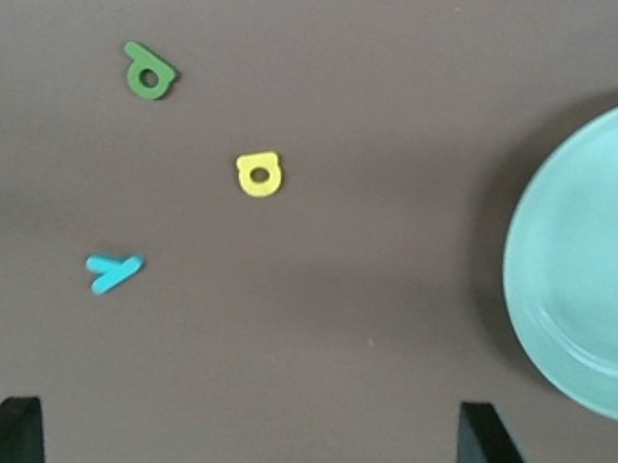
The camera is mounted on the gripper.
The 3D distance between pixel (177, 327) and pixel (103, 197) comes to nine centimetres.
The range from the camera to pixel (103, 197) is forty-two centimetres.
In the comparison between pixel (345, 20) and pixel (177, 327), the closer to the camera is pixel (345, 20).
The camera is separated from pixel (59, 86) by forty centimetres.
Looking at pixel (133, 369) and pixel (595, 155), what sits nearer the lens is pixel (595, 155).
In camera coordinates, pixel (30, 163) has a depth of forty-two centimetres.
